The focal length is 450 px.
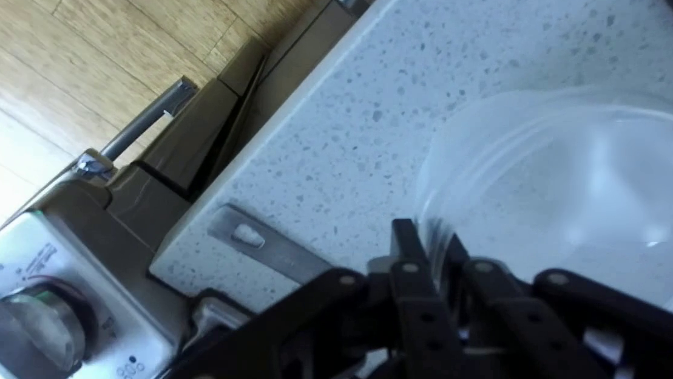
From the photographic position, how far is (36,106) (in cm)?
109.5

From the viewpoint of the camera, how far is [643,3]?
19.9cm

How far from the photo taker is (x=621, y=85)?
0.21 meters

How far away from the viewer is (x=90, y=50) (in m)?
1.04

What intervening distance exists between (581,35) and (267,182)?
160mm

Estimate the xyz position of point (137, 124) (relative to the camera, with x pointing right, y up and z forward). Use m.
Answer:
(-0.290, 0.094, 0.652)

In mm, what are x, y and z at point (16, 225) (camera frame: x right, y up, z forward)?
(-161, -18, 225)

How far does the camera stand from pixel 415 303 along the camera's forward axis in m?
0.10

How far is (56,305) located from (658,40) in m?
0.31

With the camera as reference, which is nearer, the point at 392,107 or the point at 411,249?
the point at 411,249

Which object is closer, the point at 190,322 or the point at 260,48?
the point at 190,322

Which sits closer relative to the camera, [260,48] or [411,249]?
[411,249]

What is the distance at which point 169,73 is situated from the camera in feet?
3.49

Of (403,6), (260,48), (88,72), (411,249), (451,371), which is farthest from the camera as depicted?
(88,72)

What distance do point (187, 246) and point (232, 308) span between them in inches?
1.74

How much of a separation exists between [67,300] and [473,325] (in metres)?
0.21

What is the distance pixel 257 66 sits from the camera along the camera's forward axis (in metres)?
0.82

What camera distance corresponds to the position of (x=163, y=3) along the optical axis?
1002mm

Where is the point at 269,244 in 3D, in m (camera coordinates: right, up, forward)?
(-0.036, -0.029, 0.236)

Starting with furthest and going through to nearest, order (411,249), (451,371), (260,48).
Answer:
(260,48) → (411,249) → (451,371)

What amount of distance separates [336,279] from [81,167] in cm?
31.2

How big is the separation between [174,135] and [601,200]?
0.32 m

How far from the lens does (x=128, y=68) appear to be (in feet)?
3.48
